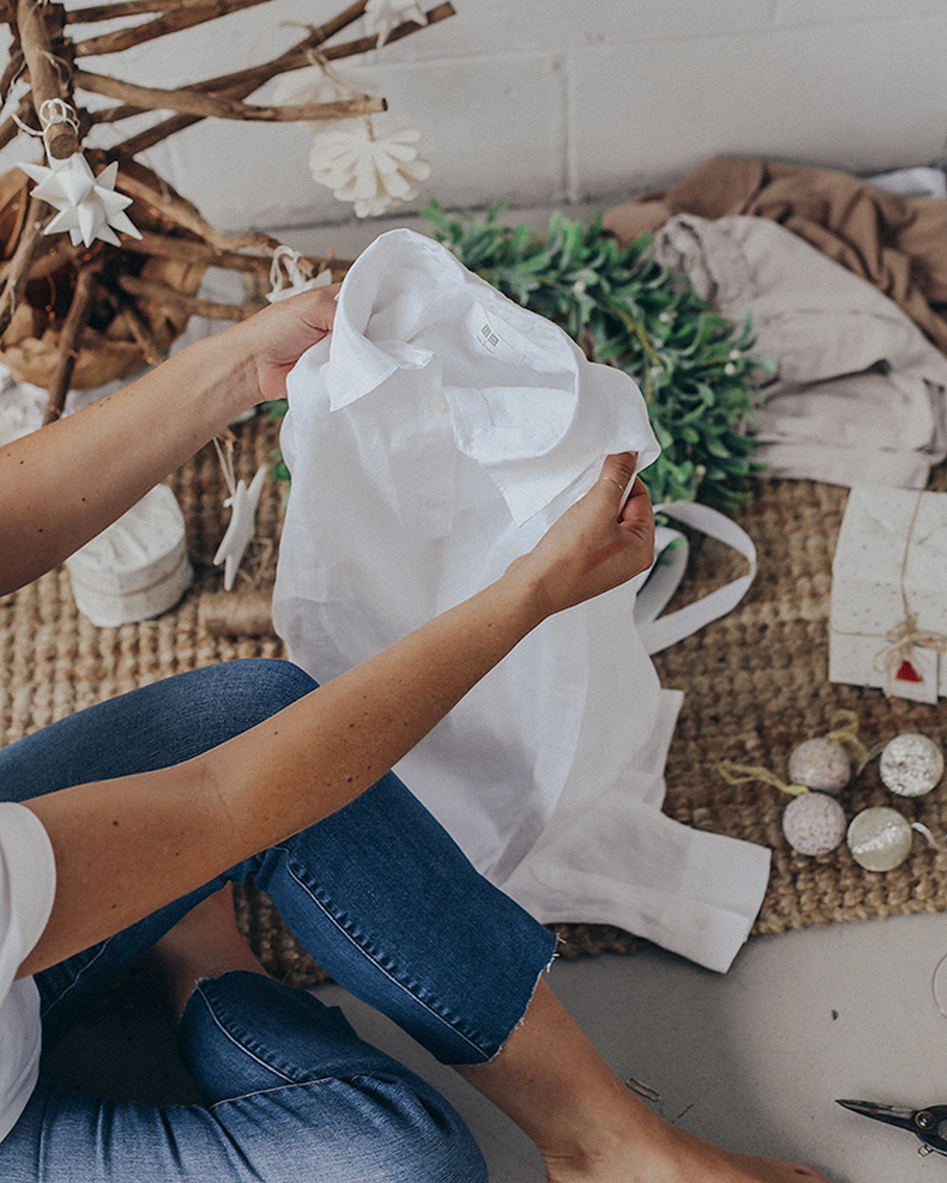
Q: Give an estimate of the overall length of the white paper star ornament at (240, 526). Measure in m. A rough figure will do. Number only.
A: 0.1
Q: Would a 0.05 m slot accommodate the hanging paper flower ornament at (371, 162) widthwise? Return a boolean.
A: False
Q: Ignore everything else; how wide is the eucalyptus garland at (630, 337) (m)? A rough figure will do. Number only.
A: 0.4
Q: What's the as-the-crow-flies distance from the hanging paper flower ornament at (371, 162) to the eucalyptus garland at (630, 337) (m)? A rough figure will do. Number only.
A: 0.4
